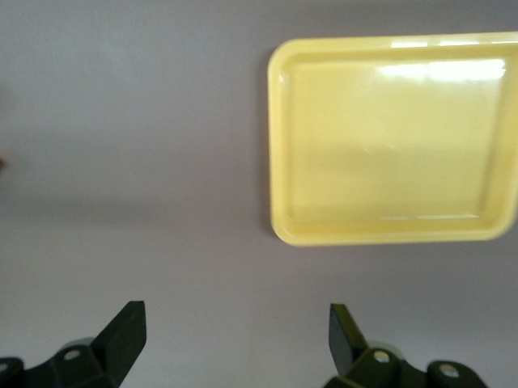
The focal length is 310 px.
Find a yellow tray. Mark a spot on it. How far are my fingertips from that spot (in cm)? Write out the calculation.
Where the fingertips would meet: at (240, 309), depth ≈ 16.4 cm
Yellow tray: at (394, 128), depth ≈ 42.0 cm
Ahead = object depth − fingertip depth = 42.0 − 16.4 = 25.6 cm
Right of the fingertips ≈ 19.1 cm
Down from the fingertips ≈ -14.9 cm
Straight-line distance = √(ahead² + right² + down²) = √(25.6² + 19.1² + (-14.9)²) = 35.2 cm
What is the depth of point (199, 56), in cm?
39.4
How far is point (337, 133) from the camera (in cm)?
42.3
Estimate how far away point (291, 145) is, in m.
0.428
